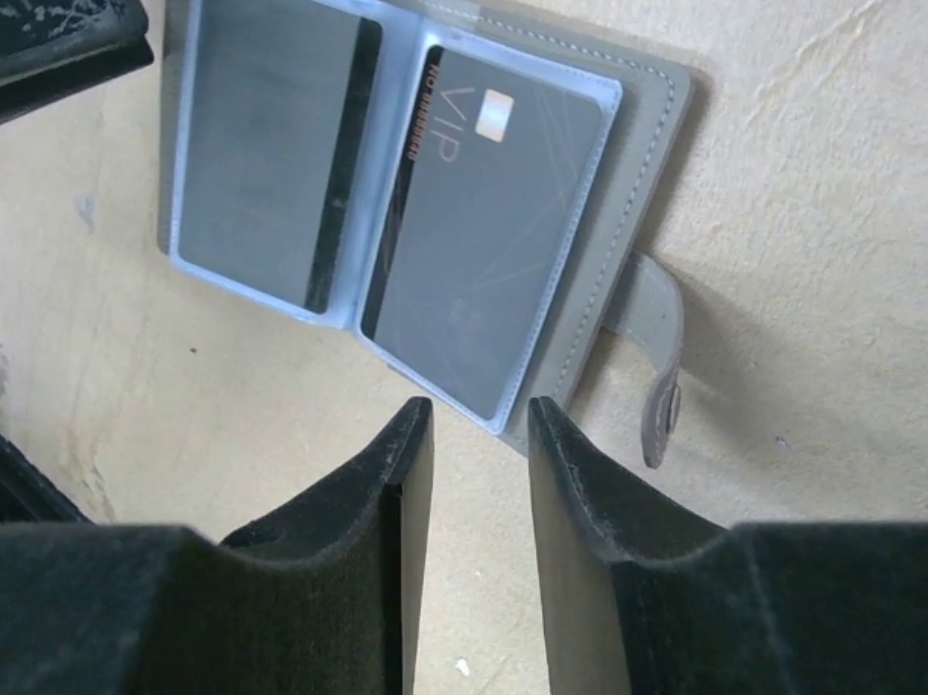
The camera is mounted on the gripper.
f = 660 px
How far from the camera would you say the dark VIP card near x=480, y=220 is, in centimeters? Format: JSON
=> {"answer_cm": 17.5}
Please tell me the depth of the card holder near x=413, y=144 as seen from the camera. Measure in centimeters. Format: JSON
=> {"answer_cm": 17.7}
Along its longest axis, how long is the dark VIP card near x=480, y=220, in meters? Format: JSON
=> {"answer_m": 0.087}
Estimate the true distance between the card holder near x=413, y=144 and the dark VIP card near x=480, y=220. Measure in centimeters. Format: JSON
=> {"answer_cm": 2.8}
